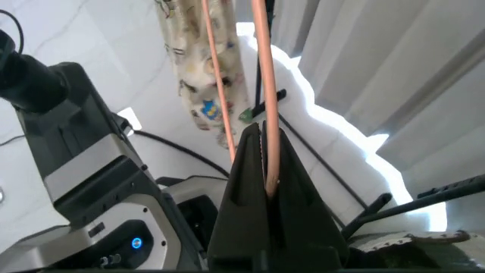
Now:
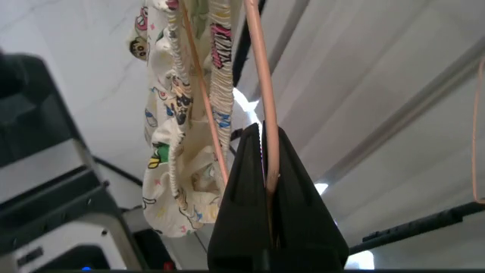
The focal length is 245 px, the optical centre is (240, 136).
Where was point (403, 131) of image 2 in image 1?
[475, 69]
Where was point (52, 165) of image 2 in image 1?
[99, 158]
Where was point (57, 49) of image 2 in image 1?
[106, 40]
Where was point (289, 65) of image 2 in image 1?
[327, 10]
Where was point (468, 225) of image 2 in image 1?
out of view
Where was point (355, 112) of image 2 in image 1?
[409, 54]
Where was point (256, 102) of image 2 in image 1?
[298, 58]
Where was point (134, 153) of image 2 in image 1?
[185, 126]
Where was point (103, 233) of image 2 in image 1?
[144, 211]
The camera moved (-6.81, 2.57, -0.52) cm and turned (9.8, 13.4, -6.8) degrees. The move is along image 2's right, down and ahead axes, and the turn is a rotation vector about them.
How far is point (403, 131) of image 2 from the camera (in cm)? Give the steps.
Same point in image 1: (475, 69)
Lens distortion: too large to triangulate
Depth by eye ≈ 83.5 cm
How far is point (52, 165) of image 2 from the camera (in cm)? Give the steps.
Same point in image 1: (99, 158)
Lens distortion: small
With the camera's turn undone = (99, 158) rotated by (-9.8, -13.4, 6.8) degrees = (-2, 185)
Shift in x = -2 - 52 = -54 px
Pixels from centre = -2 - 240 = -242 px
Depth = (focal length · move right - pixels from centre · move ahead) / shift = (245 · (-6.81) - (-242) · (-0.52)) / (-54) = (-1668.45 - 125.84) / (-54) = -1794.29 / (-54) = 33.2 cm
